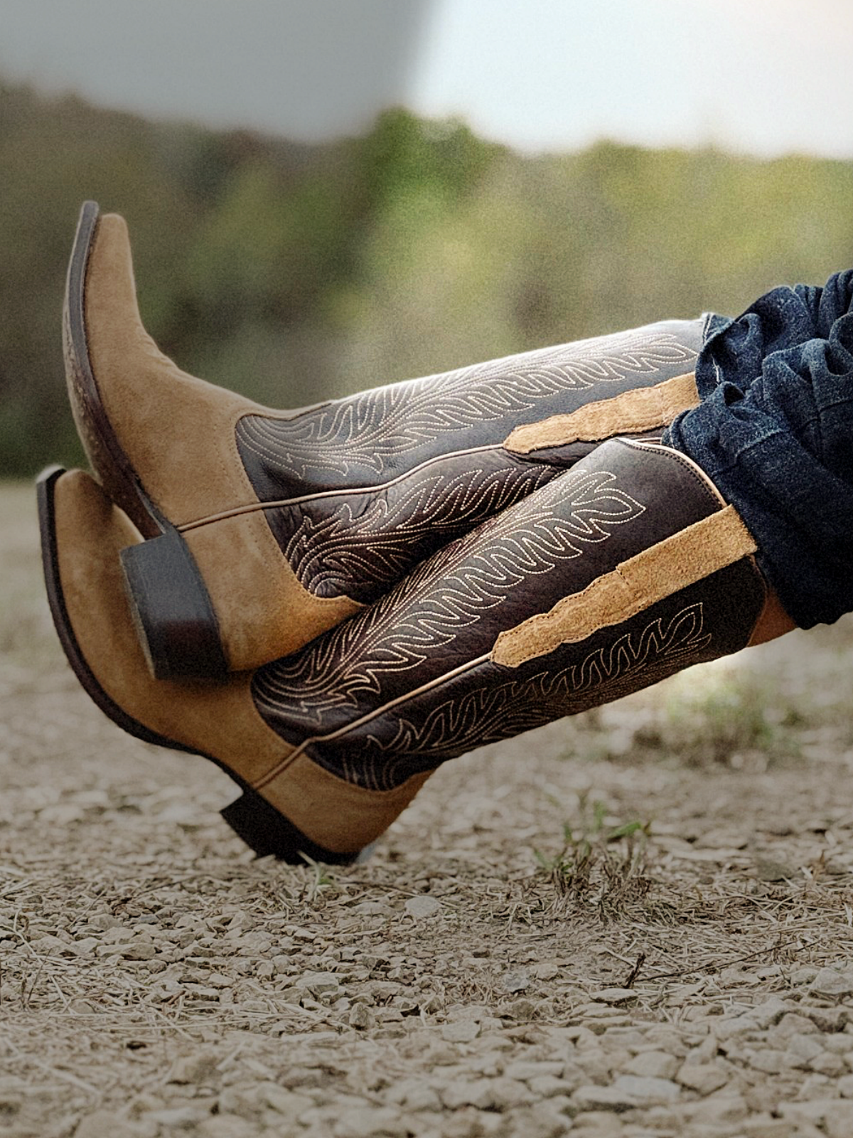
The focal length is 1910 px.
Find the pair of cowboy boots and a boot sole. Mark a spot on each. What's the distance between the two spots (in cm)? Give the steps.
Pair of cowboy boots: at (380, 557), depth: about 115.7 cm
Boot sole: at (165, 550), depth: about 114.6 cm
Offset across the image: about 12.9 cm
Depth offset = 115.7 - 114.6 = 1.1 cm
Straight-line distance = sqrt(offset across the image^2 + depth offset^2) = sqrt(12.9^2 + 1.1^2) = 12.9 cm
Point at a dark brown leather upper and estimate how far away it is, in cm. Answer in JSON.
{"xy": [489, 591], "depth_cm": 110.1}
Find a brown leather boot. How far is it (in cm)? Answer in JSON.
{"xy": [431, 644], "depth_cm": 112.1}
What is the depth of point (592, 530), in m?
1.070
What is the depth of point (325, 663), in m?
1.168
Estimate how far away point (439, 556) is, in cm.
114.5
